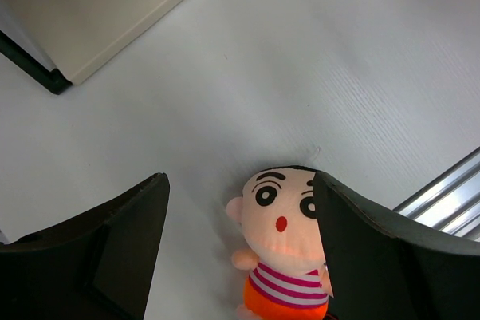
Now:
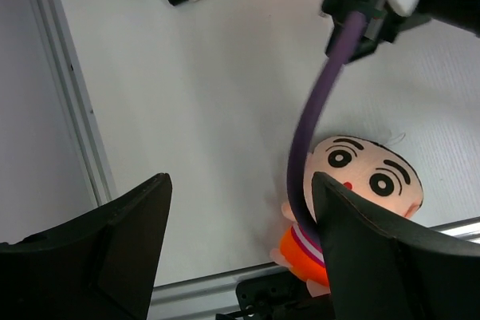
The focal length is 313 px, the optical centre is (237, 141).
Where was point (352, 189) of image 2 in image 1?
[288, 222]
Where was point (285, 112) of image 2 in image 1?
[205, 163]
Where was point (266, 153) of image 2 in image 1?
[200, 209]
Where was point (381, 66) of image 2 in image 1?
[278, 92]
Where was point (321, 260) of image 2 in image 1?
[288, 300]
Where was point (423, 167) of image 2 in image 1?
[348, 171]
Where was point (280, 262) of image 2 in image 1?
[247, 318]
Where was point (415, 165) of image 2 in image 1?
[339, 173]
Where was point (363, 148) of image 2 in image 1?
[284, 177]
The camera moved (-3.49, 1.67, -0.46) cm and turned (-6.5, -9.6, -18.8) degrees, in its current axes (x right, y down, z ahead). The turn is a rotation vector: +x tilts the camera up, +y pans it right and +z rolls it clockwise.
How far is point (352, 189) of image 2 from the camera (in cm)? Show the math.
Match in image 1: (288, 222)
Lens distortion: small
With the camera's turn undone = (288, 222) rotated by (6.5, 9.6, 18.8) degrees = (317, 208)
Parallax in x = 317 − 352 = -35 px
Pixels from centre = 317 − 237 = 80 px
Depth = (focal length × move right − pixels from centre × move ahead) ÷ parallax = (313 × (-3.49) − 80 × (-0.46)) ÷ (-35) = (-1092.37 − (-36.8)) ÷ (-35) = -1055.57 ÷ (-35) = 30.2 cm
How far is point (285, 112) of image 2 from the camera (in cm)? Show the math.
Match in image 1: (205, 163)
Lens distortion: small
With the camera's turn undone = (205, 163) rotated by (6.5, 9.6, 18.8) degrees = (257, 125)
Parallax in x = 257 − 285 = -28 px
Pixels from centre = 257 − 237 = 20 px
Depth = (focal length × move right − pixels from centre × move ahead) ÷ parallax = (313 × (-3.49) − 20 × (-0.46)) ÷ (-28) = (-1092.37 − (-9.2)) ÷ (-28) = -1083.17 ÷ (-28) = 38.7 cm
